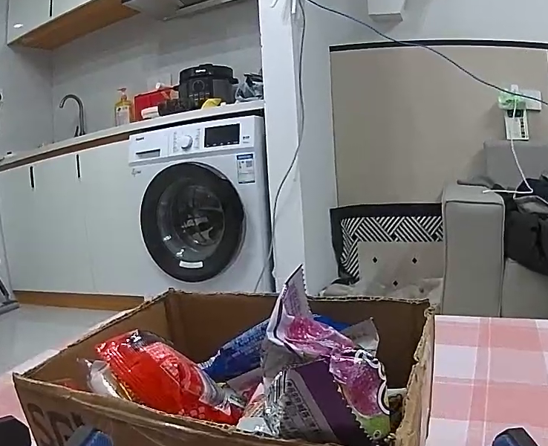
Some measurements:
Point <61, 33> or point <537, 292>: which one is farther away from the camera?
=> point <61, 33>
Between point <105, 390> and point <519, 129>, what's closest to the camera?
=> point <105, 390>
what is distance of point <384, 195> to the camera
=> 2.98 m
